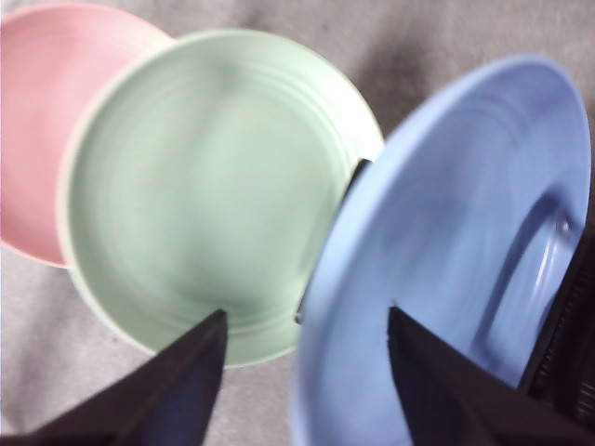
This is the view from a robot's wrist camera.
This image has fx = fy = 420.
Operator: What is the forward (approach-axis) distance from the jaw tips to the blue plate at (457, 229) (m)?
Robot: roughly 0.062 m
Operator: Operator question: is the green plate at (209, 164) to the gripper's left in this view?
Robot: yes
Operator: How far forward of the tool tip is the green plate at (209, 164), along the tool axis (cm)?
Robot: roughly 15.9 cm
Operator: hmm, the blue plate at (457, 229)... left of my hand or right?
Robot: right
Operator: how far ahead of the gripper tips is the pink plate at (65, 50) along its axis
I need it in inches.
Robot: roughly 9.6 in
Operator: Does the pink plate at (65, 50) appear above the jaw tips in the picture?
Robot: yes
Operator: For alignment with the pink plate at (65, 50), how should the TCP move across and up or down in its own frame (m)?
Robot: left: 0.184 m, then up: 0.078 m
